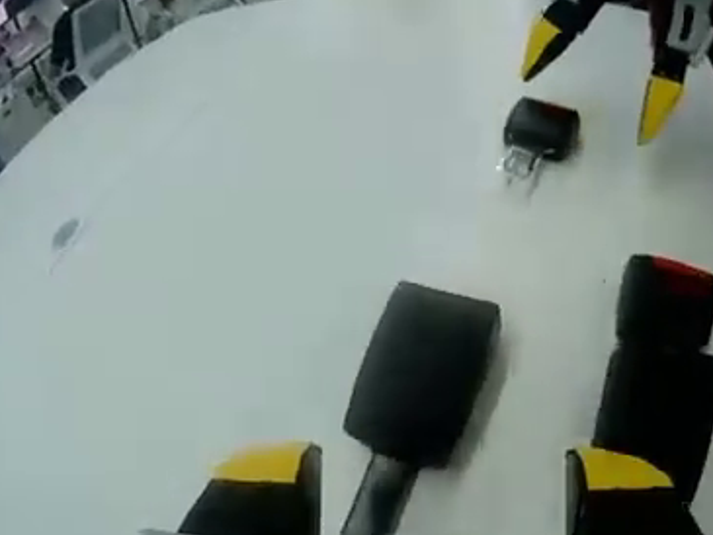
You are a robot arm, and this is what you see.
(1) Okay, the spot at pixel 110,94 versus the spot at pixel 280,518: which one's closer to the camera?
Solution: the spot at pixel 280,518
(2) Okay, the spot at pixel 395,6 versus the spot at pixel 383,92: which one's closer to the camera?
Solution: the spot at pixel 383,92
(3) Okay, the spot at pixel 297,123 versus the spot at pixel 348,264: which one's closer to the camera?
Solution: the spot at pixel 348,264
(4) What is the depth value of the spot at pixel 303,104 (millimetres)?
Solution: 372 mm
